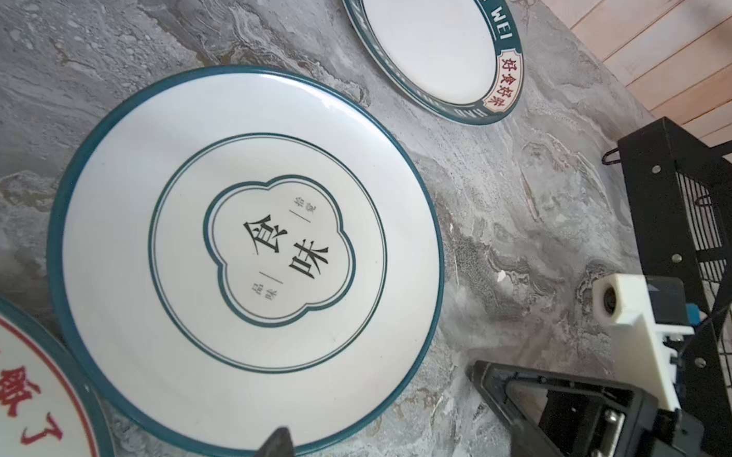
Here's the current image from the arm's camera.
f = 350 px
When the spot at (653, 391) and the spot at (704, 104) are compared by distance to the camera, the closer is the spot at (653, 391).
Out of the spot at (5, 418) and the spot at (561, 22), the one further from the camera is the spot at (561, 22).
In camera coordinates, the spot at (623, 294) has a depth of 20.9 centimeters.
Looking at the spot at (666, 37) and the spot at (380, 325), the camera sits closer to the spot at (380, 325).
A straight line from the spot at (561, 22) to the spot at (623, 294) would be 40.3 centimeters long.
